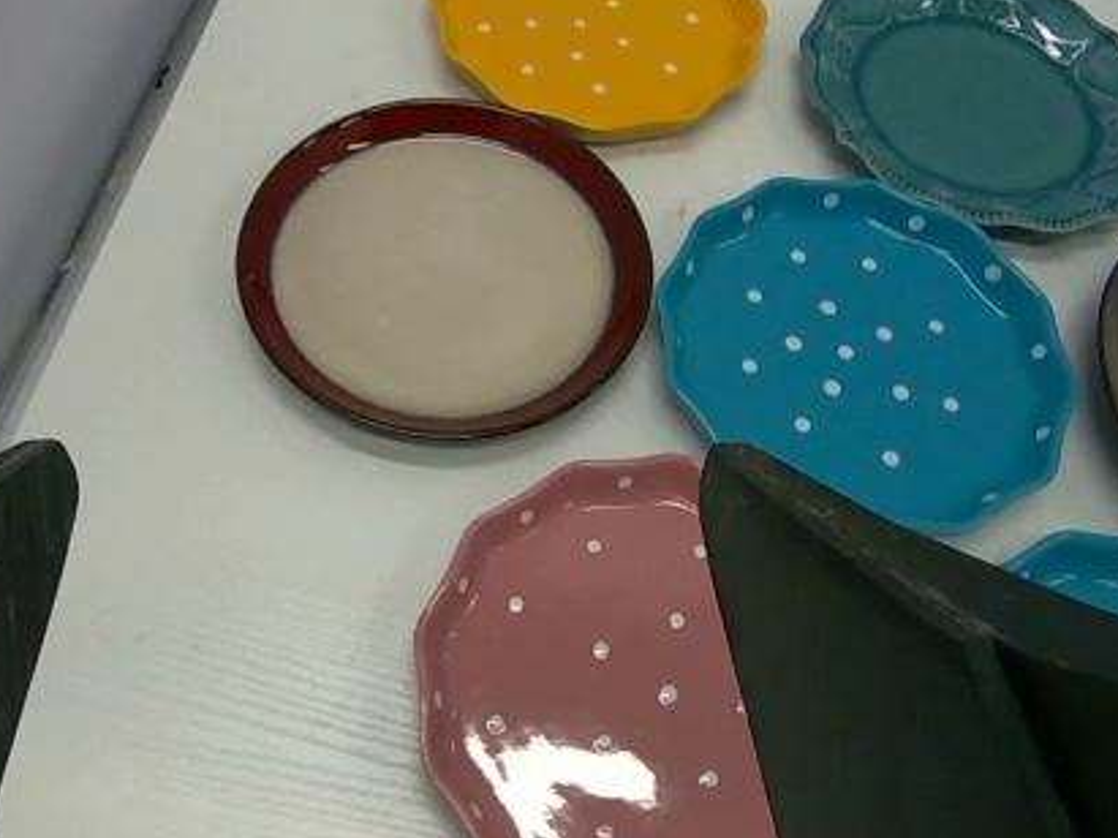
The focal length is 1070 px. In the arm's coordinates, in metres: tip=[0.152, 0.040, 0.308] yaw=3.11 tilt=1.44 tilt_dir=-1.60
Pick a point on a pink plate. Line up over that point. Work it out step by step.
Pink plate: at (586, 741)
Spot straight below the gripper: (394, 802)
Offset right in the image ≈ 0.076 m
Offset up in the image ≈ 0.023 m
Image right, in the arm's axes = (cos(yaw), sin(yaw)) = (cos(3.11), sin(3.11)) = (-1.000, 0.032)
Image up, in the arm's axes = (-sin(yaw), cos(yaw)) = (-0.032, -1.000)
Move = offset right × image right + offset up × image up = 0.076 × (-1.000, 0.032) + 0.023 × (-0.032, -1.000) = (-0.077, -0.021) m
Target = tip + move = (0.152, 0.040) + (-0.077, -0.021) = (0.075, 0.019) m
Length of the move = √((-0.077)² + (-0.021)²) = 0.080 m
Lined up already (within 0.02 m)? 0.080 ≥ 0.02, so no
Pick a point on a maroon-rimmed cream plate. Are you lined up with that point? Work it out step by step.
Maroon-rimmed cream plate: at (422, 118)
Spot straight below the gripper: (394, 802)
Offset right in the image ≈ 0.006 m
Offset up in the image ≈ 0.337 m
Image right, in the arm's axes = (cos(yaw), sin(yaw)) = (cos(3.11), sin(3.11)) = (-1.000, 0.032)
Image up, in the arm's axes = (-sin(yaw), cos(yaw)) = (-0.032, -1.000)
Move = offset right × image right + offset up × image up = 0.006 × (-1.000, 0.032) + 0.337 × (-0.032, -1.000) = (-0.017, -0.337) m
Target = tip + move = (0.152, 0.040) + (-0.017, -0.337) = (0.135, -0.297) m
Length of the move = √((-0.017)² + (-0.337)²) = 0.337 m
Lined up (within 0.02 m)? 0.337 ≥ 0.02, so no
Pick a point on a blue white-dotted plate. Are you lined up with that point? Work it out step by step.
Blue white-dotted plate: at (852, 333)
Spot straight below the gripper: (394, 802)
Offset right in the image ≈ 0.217 m
Offset up in the image ≈ 0.213 m
Image right, in the arm's axes = (cos(yaw), sin(yaw)) = (cos(3.11), sin(3.11)) = (-1.000, 0.032)
Image up, in the arm's axes = (-sin(yaw), cos(yaw)) = (-0.032, -1.000)
Move = offset right × image right + offset up × image up = 0.217 × (-1.000, 0.032) + 0.213 × (-0.032, -1.000) = (-0.224, -0.206) m
Target = tip + move = (0.152, 0.040) + (-0.224, -0.206) = (-0.072, -0.166) m
Length of the move = √((-0.224)² + (-0.206)²) = 0.304 m
Lined up (within 0.02 m)? 0.304 ≥ 0.02, so no
